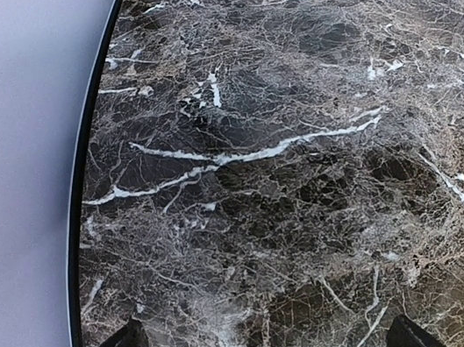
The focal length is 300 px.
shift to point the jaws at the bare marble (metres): right 0.040, up 0.016
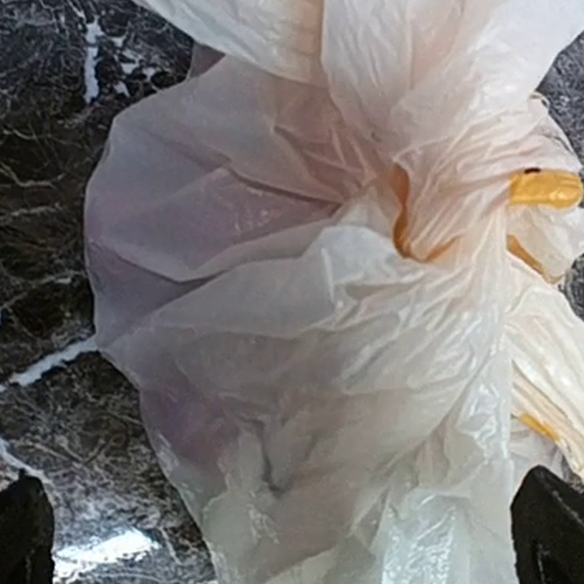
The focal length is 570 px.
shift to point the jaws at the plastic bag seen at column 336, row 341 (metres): right 0.008, up 0.032
